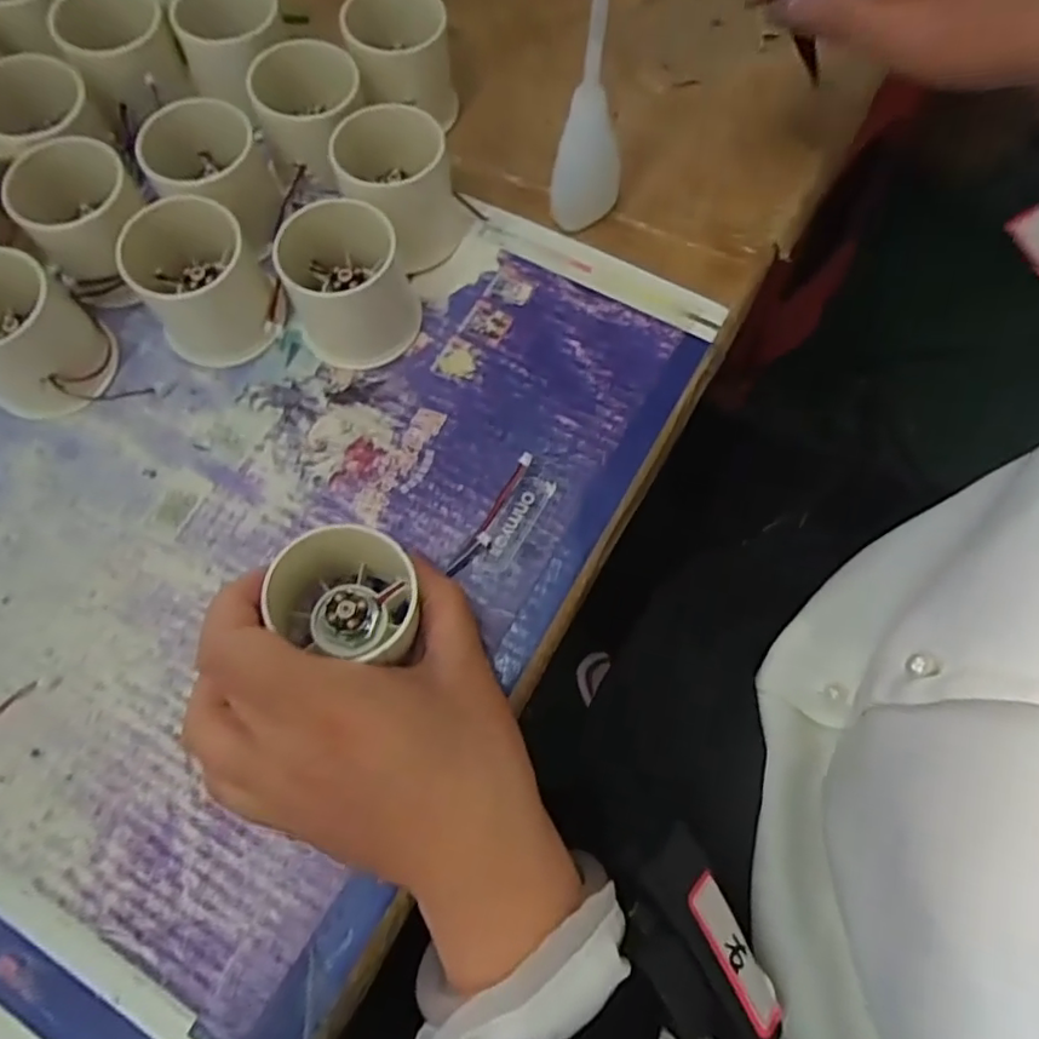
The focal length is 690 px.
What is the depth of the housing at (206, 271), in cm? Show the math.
Edge pixels: (146, 206), (256, 358)
True size ≈ 8.4 cm
Size in pixels = √((256 - 146)² + (358 - 206)²) = 188 px
Distance = focal length × true size / size in pixels = 690 × 8.4 / 188 = 30.8 cm
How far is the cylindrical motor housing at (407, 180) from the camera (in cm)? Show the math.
Edge pixels: (373, 104), (428, 271)
True size ≈ 8.3 cm
Size in pixels = √((428 - 373)² + (271 - 104)²) = 176 px
Distance = focal length × true size / size in pixels = 690 × 8.3 / 176 = 32.5 cm
